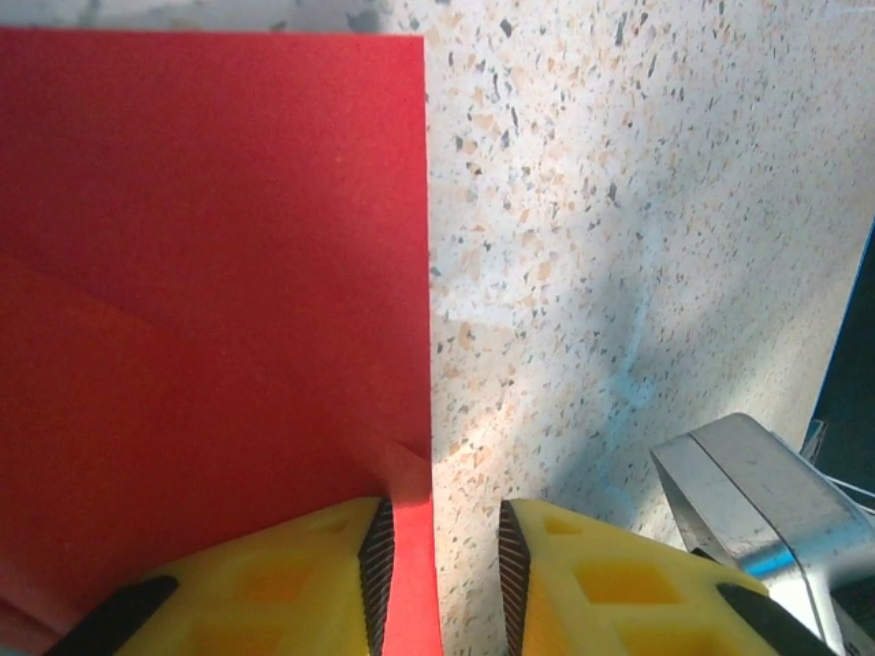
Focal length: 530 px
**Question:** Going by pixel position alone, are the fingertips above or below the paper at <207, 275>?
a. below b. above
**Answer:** a

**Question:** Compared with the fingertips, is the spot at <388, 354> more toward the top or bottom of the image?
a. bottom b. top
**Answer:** b

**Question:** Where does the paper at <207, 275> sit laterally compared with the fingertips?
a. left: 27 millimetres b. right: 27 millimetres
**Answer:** a

